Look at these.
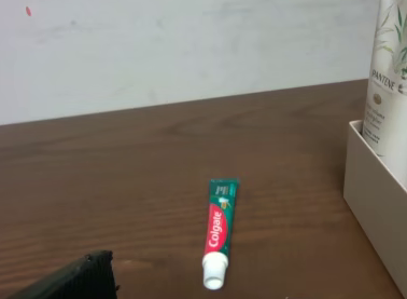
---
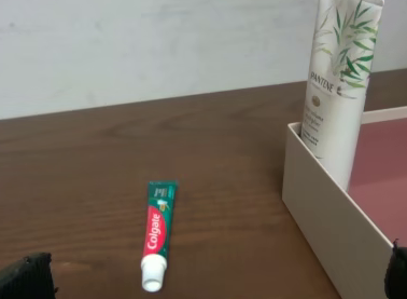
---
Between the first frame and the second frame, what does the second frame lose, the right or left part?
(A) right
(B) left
B
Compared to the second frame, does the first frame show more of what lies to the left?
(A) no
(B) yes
B
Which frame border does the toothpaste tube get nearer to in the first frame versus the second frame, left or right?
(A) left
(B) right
B
